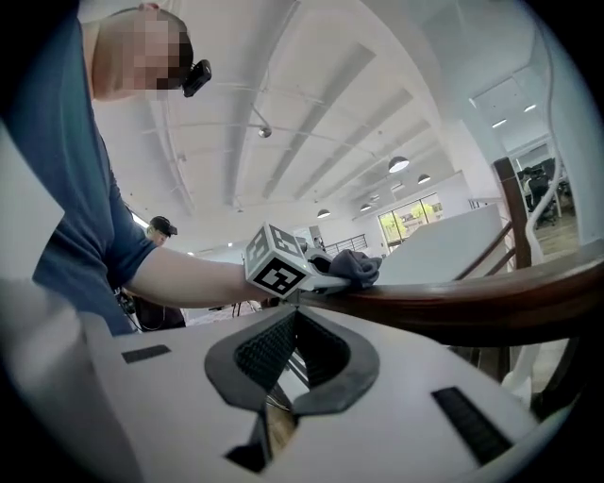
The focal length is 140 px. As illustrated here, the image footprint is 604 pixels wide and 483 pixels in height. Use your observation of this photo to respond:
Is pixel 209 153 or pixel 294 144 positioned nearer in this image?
pixel 209 153

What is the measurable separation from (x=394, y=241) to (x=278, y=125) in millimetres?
6278

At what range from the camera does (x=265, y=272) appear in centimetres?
18.0

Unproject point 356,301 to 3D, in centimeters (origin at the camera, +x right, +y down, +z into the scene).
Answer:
(8.5, 9.6, 20.2)

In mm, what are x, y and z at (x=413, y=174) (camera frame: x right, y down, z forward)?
(4598, -2606, 4659)

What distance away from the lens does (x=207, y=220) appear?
455.0 centimetres

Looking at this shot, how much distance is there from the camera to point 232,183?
3.893 m

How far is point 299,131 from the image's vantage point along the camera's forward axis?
2251 millimetres

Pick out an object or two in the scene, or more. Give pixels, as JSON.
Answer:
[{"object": "dark cap", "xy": [161, 226]}]

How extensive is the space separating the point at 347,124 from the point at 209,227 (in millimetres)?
5267

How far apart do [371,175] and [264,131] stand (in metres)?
4.887

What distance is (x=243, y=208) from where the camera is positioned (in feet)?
16.578

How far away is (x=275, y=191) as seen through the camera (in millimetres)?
5024

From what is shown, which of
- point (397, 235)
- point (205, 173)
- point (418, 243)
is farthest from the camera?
point (397, 235)

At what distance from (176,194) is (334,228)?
18.747ft

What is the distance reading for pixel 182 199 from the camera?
3.470 metres

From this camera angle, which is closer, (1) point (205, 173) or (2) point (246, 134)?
(2) point (246, 134)

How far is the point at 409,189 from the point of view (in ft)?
16.190
